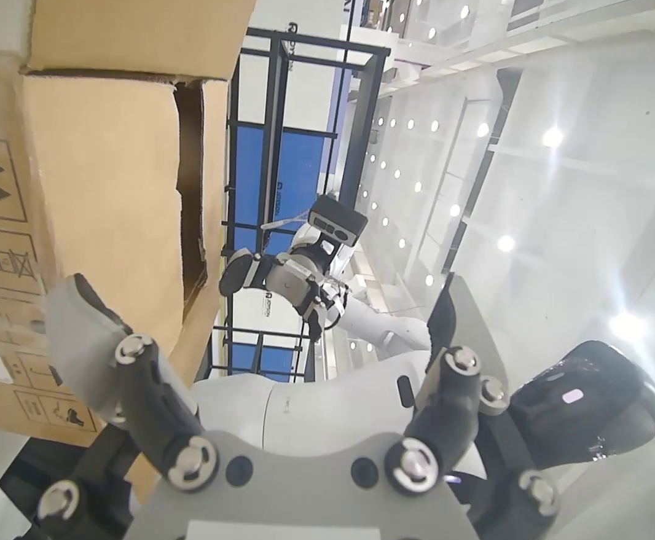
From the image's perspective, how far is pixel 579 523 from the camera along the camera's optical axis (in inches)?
130.85

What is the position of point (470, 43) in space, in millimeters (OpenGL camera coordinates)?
(2483, 3905, -4988)

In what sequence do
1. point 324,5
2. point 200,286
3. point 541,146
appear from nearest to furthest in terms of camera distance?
1. point 200,286
2. point 324,5
3. point 541,146

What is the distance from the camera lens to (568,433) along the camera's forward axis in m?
0.512

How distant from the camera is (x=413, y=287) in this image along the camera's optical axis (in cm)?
663.5

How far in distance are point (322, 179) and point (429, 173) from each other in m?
3.897

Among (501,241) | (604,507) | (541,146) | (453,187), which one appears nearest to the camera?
(604,507)

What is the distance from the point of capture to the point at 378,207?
7.619 meters

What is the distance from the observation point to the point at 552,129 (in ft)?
13.726

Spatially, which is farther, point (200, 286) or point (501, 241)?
point (501, 241)

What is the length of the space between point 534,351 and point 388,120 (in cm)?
569.2

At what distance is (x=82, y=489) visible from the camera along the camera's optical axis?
6.2 cm

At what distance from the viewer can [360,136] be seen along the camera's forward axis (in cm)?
104.4

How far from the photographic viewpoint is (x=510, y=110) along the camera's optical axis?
15.599ft

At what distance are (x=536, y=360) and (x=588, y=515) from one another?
1878mm

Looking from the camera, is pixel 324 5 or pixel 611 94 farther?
pixel 611 94

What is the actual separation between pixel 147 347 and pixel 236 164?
3300 mm

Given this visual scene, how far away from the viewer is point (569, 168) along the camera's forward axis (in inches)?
157.16

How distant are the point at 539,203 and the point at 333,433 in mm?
5049

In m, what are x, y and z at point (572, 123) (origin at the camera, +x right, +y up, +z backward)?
(3.300, 1.958, -3.940)

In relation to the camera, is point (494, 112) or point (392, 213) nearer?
point (494, 112)

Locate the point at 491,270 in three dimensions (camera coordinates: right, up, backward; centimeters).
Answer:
(271.7, 0.1, -502.9)
